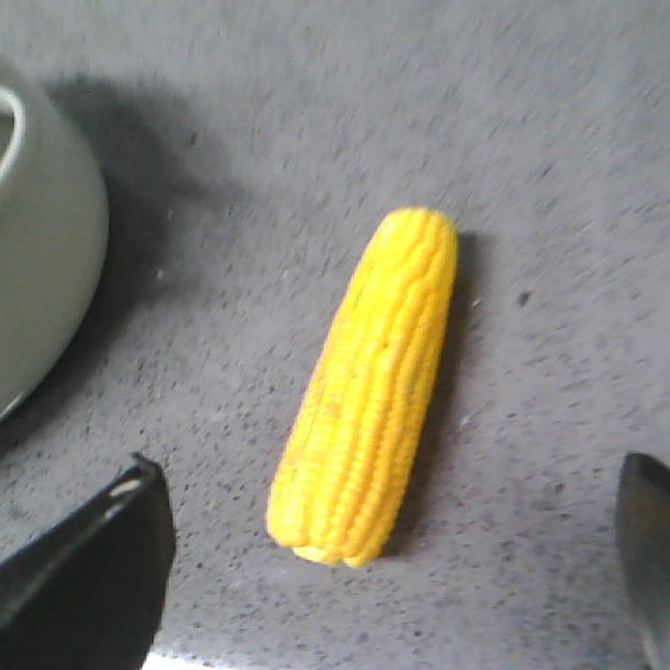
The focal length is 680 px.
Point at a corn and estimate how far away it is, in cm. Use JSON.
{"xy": [339, 482], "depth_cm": 25.3}
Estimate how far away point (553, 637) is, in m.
0.258
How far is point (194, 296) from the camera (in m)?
0.360
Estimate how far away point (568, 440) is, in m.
0.286
